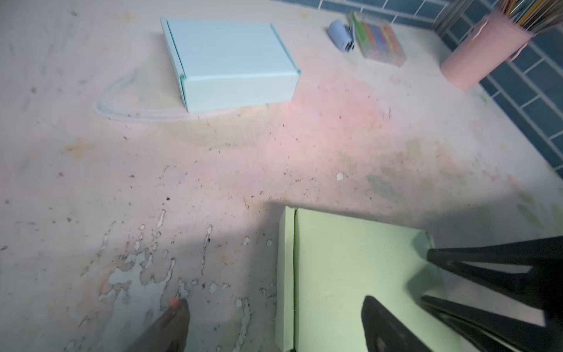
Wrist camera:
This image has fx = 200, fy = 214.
Which direction and how far sideways to align the fingertips with the closed light blue box seen at x=231, y=60?
A: left by 0.049 m B: right by 0.049 m
A: left by 0.049 m
How much farther forward along the approach axis is the closed light blue box seen at x=231, y=60 than the fingertips?
A: 0.222 m B: 0.325 m
A: 0.222 m
How much should the hand move up or down, in its own frame, to line up with the closed light blue box seen at x=231, y=60?
A: up by 0.114 m B: down by 0.114 m
A: up by 0.114 m
